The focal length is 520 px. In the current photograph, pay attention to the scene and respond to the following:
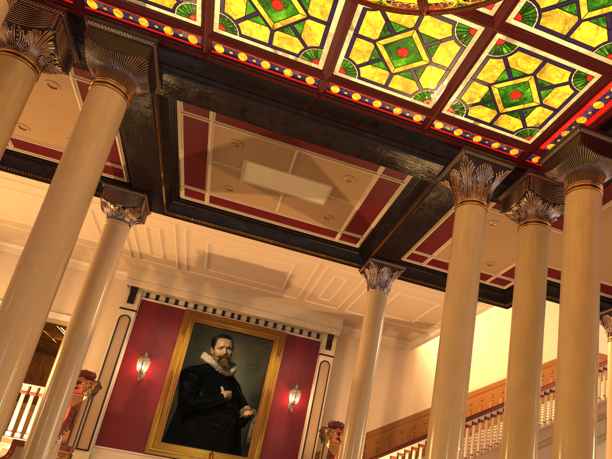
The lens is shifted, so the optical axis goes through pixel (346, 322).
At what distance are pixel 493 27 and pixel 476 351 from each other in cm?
1114

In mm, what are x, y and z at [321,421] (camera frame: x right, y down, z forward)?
(-598, 2498, 13118)

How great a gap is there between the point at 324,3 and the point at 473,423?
7712 millimetres

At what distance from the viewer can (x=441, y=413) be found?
5.05 meters

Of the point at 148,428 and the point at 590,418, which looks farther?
the point at 148,428

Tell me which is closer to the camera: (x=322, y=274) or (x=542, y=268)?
(x=542, y=268)

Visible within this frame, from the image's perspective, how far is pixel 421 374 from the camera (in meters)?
14.2

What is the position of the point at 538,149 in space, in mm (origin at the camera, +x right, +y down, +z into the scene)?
(2176, -1993, 5988)

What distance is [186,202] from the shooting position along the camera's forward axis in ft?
27.9

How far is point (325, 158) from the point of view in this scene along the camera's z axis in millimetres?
6831

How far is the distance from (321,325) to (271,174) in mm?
6108

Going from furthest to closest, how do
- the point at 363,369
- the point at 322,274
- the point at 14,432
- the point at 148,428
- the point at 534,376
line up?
the point at 14,432, the point at 148,428, the point at 322,274, the point at 363,369, the point at 534,376

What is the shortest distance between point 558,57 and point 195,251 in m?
7.92

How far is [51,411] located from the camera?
6.91m

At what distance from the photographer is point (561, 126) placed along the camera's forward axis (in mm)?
5550

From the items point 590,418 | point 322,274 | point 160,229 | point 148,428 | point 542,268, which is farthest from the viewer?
point 148,428

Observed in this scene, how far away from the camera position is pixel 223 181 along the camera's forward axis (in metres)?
7.83

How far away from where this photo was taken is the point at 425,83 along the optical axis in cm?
536

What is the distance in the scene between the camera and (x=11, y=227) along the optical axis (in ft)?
36.6

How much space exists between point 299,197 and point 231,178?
1041 mm

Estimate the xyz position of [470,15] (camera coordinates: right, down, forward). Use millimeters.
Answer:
(1031, -2662, 4508)

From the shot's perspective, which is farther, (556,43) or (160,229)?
(160,229)

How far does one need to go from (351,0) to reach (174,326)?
9.46 metres
